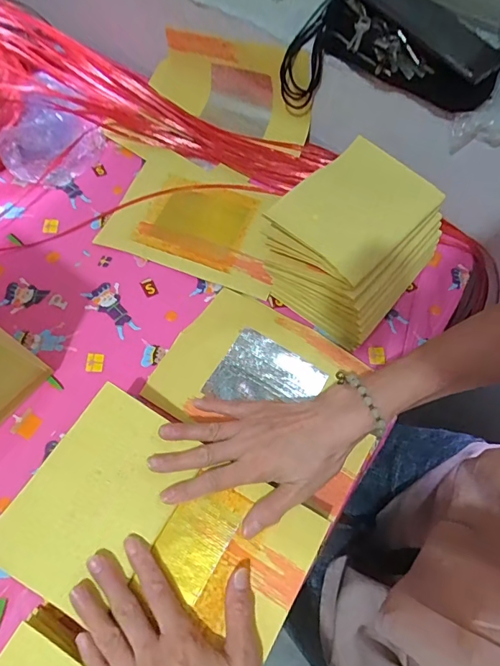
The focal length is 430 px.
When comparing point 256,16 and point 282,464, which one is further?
point 256,16

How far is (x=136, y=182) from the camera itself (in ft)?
1.995

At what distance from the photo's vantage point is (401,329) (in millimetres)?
501

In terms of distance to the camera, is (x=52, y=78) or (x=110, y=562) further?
(x=52, y=78)

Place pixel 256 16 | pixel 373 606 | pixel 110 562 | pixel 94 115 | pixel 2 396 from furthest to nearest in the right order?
pixel 94 115 > pixel 256 16 > pixel 373 606 > pixel 2 396 > pixel 110 562

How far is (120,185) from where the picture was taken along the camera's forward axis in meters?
0.595

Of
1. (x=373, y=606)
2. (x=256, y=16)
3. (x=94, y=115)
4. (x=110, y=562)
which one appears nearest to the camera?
(x=110, y=562)

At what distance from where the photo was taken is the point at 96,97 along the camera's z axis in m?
0.607

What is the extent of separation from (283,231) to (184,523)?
0.914 ft

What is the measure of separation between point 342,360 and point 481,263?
0.249 meters

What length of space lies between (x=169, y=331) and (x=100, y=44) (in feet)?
1.897

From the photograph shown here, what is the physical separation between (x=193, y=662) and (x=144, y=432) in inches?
6.85

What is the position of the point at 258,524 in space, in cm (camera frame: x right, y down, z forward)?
(0.7, 15.6, 35.1)

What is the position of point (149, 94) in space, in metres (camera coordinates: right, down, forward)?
(-0.144, -0.340, 0.617)

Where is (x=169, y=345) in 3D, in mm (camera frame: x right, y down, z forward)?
(-91, 14, 492)

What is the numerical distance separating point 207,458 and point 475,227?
0.439 metres

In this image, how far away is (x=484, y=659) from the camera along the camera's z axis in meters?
0.220

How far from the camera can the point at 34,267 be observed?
20.84 inches

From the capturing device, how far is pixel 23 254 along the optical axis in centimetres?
53.7

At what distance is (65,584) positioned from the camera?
1.111ft

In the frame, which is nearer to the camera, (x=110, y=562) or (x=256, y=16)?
(x=110, y=562)

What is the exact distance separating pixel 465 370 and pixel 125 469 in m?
0.306

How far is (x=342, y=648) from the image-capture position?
46.2cm
